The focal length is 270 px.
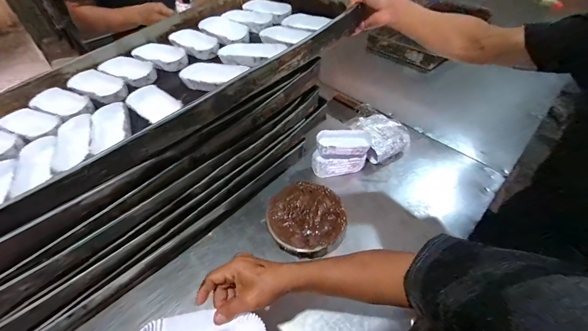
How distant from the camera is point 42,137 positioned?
47.4cm

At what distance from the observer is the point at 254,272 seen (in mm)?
379

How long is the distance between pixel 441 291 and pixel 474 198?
19.15 inches

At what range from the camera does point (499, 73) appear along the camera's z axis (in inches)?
32.73

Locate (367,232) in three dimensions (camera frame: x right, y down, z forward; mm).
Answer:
(185, 168, 685)

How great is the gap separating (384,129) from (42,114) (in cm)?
78.3

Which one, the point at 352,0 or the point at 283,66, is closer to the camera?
the point at 283,66

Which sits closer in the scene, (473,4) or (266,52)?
(266,52)

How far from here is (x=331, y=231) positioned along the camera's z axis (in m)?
0.606

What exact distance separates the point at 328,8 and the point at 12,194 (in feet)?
2.329

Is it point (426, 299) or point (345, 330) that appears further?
point (345, 330)

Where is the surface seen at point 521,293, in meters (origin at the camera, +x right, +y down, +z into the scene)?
(0.245, 0.138, 0.295)

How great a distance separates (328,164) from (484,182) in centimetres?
43.8

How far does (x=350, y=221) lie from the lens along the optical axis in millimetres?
705

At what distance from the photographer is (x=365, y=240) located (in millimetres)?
671

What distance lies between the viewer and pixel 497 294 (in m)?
0.309

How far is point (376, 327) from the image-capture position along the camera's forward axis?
0.521 m

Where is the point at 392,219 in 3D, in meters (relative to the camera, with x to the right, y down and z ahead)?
(0.250, 0.137, 0.690)

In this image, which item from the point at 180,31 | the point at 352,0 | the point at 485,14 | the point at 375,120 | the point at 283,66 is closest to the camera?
the point at 283,66

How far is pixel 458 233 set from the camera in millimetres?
671

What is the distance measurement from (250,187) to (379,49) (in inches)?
34.10

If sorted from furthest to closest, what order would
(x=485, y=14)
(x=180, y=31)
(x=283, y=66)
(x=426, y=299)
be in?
(x=485, y=14)
(x=180, y=31)
(x=283, y=66)
(x=426, y=299)

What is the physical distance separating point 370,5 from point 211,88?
0.362 meters
